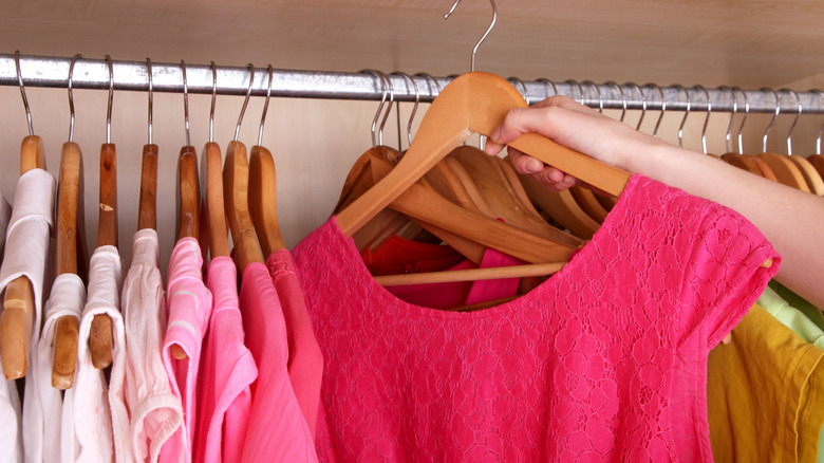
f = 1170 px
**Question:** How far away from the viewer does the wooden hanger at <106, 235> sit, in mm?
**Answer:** around 696 mm

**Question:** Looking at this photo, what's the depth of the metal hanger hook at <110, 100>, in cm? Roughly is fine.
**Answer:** around 78 cm

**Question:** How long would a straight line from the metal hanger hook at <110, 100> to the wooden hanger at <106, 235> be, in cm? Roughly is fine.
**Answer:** around 12 cm

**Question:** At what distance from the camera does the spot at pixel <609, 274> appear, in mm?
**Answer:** around 720 mm

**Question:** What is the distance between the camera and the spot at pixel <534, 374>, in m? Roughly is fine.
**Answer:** around 0.75 m

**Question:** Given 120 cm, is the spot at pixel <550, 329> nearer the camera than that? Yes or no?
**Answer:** yes

